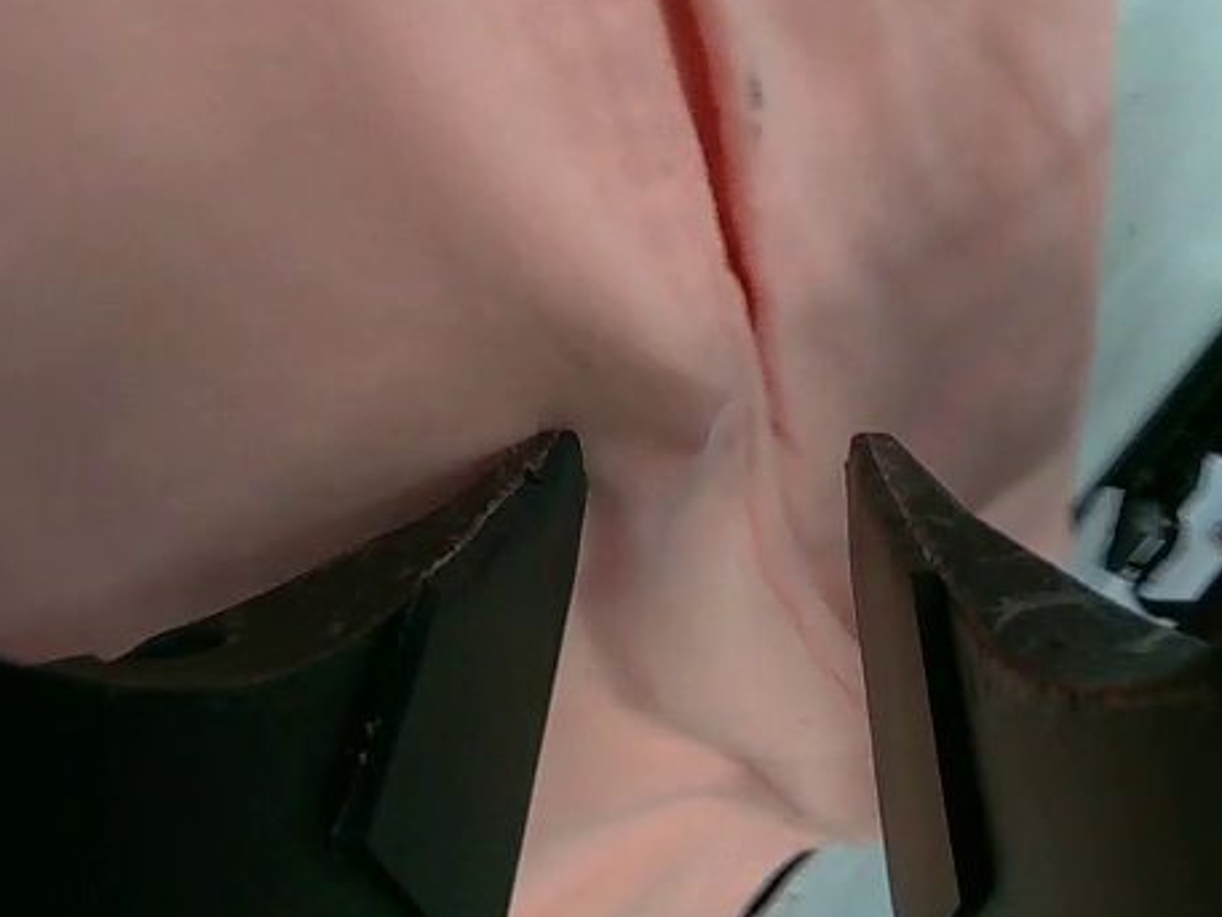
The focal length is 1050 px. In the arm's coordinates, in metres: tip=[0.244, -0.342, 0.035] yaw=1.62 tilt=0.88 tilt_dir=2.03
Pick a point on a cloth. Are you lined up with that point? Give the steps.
Cloth: at (324, 180)
Where the gripper would land, going straight down: (663, 430)
Error right in the image: about -0.039 m
Error up in the image: about 0.051 m
Image right, in the arm's axes = (cos(yaw), sin(yaw)) = (cos(1.62), sin(1.62)) = (-0.049, 0.999)
Image up, in the arm's axes = (-sin(yaw), cos(yaw)) = (-0.999, -0.049)
Move = error right * image right + error up * image up = -0.039 * (-0.049, 0.999) + 0.051 * (-0.999, -0.049) = (-0.049, -0.041) m
New position = tip + move = (0.244, -0.342) + (-0.049, -0.041) = (0.195, -0.383) m
Length of the move = sqrt((-0.049)^2 + (-0.041)^2) = 0.064 m
Lined up (within 0.02 m)? 0.064 >= 0.02, so no
